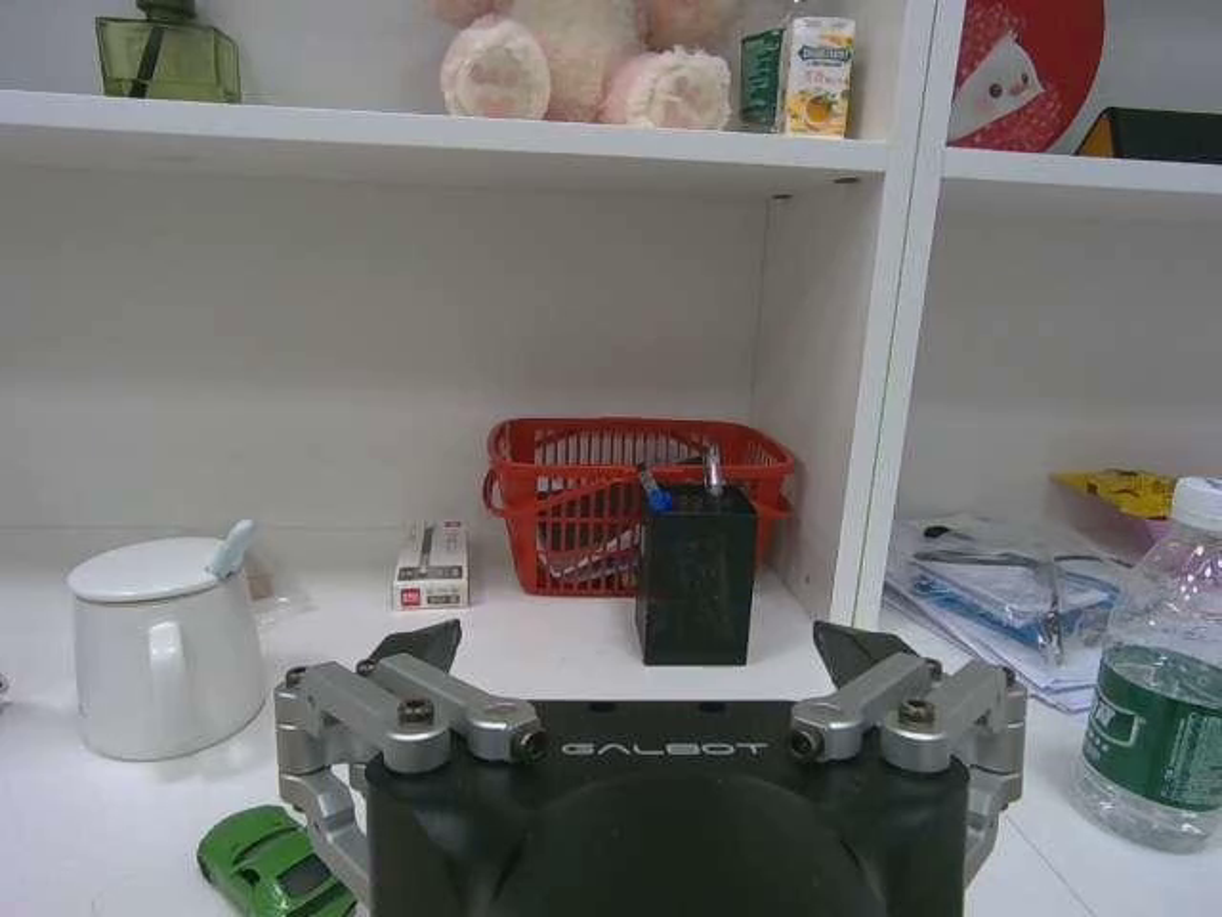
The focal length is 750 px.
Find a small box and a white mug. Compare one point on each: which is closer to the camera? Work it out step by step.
Small box: pixel (430, 572), depth ≈ 58.8 cm
White mug: pixel (167, 639), depth ≈ 36.5 cm
Compare the depths: 36.5 < 58.8
Closer to the camera: white mug
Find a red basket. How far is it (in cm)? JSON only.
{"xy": [569, 507], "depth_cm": 57.2}
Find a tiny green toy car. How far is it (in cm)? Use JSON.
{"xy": [260, 860], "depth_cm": 30.0}
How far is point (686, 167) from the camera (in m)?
0.484
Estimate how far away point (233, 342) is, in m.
0.682
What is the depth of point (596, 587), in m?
0.607
